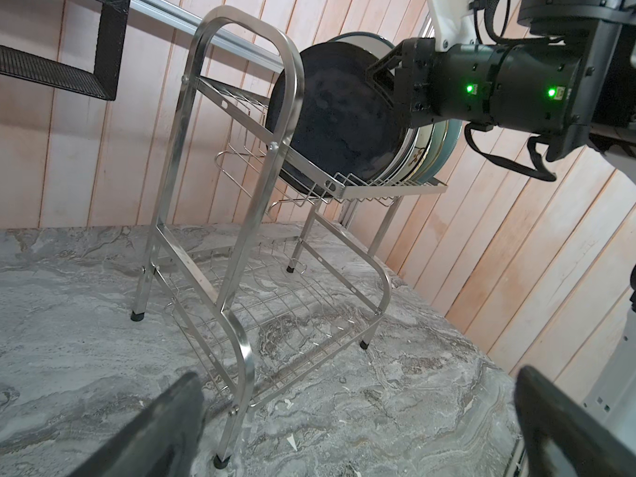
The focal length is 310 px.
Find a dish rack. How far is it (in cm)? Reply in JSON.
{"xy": [266, 319], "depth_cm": 56.0}
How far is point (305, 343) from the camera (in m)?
0.555
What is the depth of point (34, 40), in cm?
44.0
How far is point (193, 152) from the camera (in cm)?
67.1
